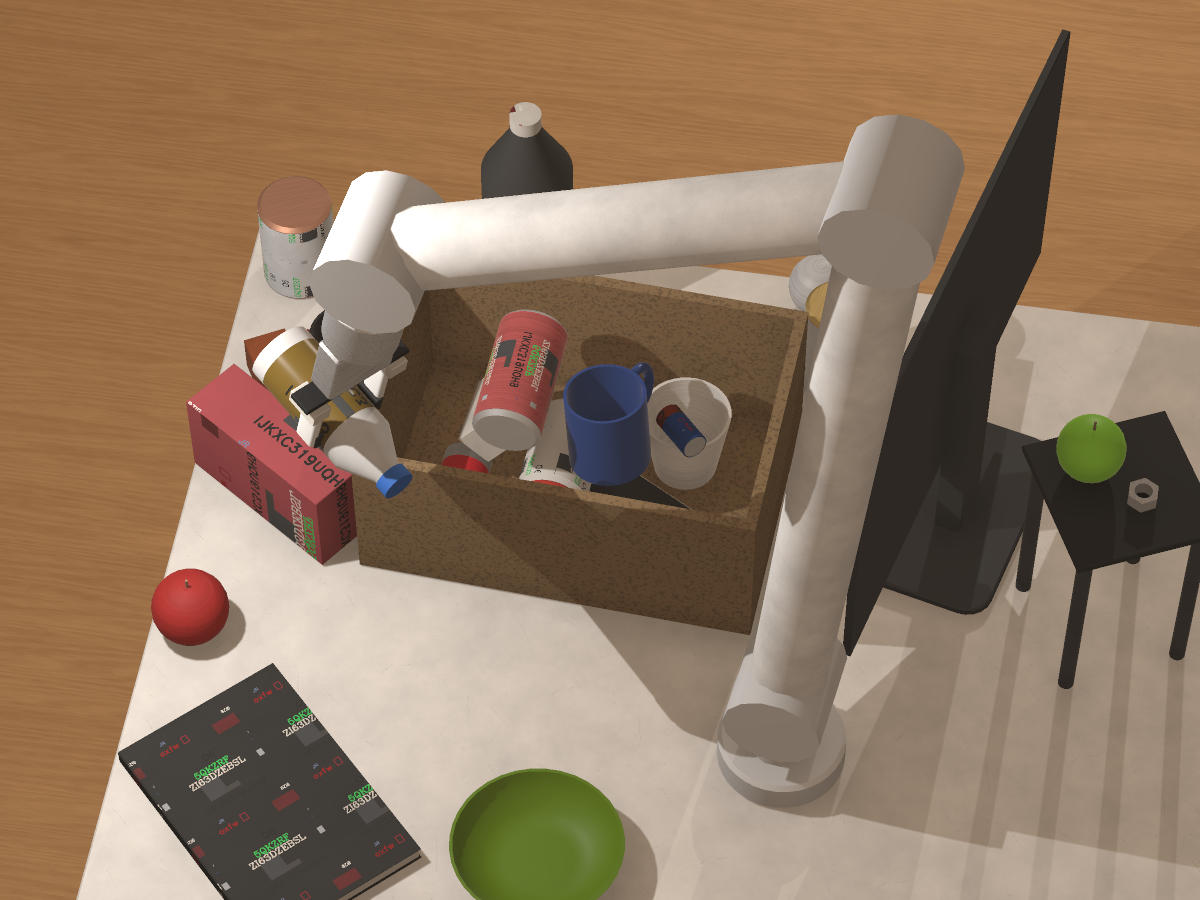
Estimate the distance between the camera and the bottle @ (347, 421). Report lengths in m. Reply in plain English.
Along the camera's viewing axis, the bottle @ (347, 421) is 3.43 meters out.
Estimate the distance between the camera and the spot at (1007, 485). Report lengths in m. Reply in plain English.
Along the camera's viewing axis, the spot at (1007, 485) is 3.85 meters out.
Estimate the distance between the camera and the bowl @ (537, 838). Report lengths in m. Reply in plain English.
Along the camera's viewing axis, the bowl @ (537, 838) is 3.62 meters out.
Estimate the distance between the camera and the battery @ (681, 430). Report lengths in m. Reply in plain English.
Along the camera's viewing axis, the battery @ (681, 430) is 3.76 meters out.
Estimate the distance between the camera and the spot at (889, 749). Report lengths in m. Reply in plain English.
Along the camera's viewing axis, the spot at (889, 749) is 3.68 meters out.
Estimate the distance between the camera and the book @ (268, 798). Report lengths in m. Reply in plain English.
Along the camera's viewing axis, the book @ (268, 798) is 3.64 meters out.
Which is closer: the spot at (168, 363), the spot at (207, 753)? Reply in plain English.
When the spot at (168, 363) and the spot at (207, 753) are compared by distance to the camera, the closer is the spot at (207, 753).
